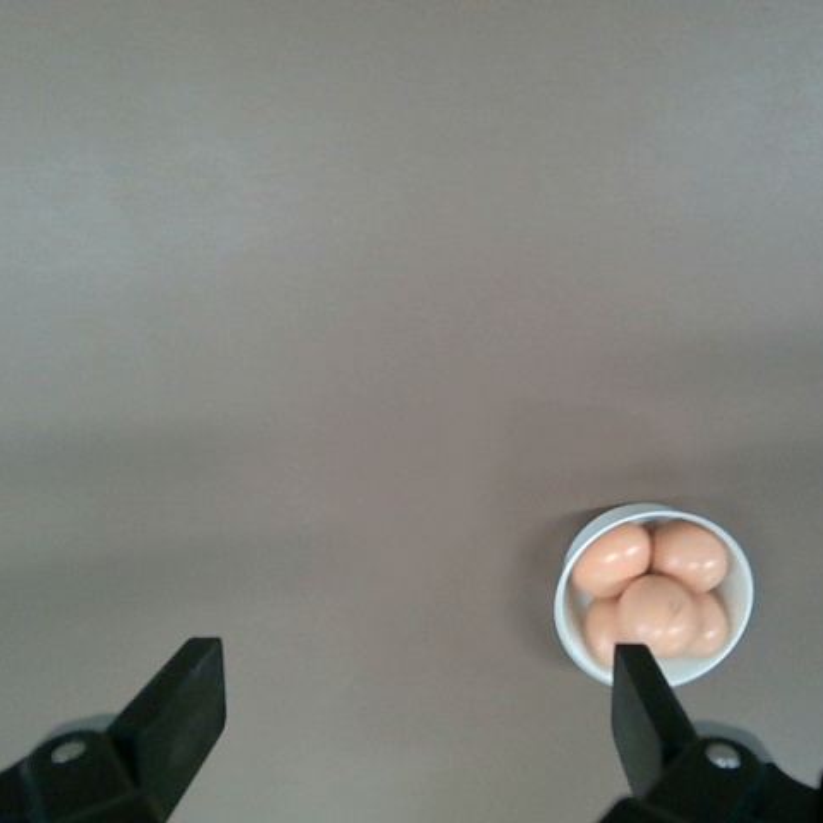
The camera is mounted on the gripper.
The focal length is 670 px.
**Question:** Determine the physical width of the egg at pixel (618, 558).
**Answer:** 3.3 cm.

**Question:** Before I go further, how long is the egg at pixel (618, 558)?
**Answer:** 5.3 cm.

